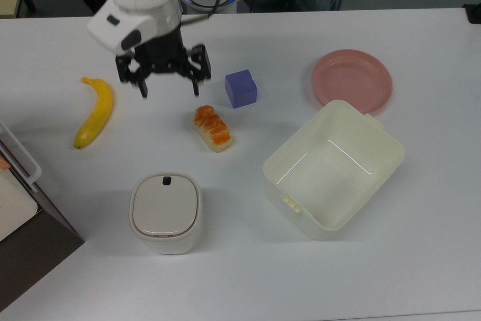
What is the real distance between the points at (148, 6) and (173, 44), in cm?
8.6
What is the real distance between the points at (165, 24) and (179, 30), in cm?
5.5
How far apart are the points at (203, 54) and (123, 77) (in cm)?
14.2
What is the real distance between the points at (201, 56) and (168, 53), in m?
0.059
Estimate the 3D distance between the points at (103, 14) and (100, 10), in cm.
0.9
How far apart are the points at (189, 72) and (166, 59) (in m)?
0.066
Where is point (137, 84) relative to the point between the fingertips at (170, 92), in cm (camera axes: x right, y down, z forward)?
-5.3, -0.7, -3.0
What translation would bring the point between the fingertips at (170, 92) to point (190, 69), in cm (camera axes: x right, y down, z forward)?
4.1, -3.2, -3.9
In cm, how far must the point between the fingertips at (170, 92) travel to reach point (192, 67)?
6.9
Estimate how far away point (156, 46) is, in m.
0.576
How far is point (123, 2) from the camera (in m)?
0.510
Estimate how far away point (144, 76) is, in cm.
65.6
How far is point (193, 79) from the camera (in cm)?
67.6
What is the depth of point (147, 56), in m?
0.593
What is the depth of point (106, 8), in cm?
53.1
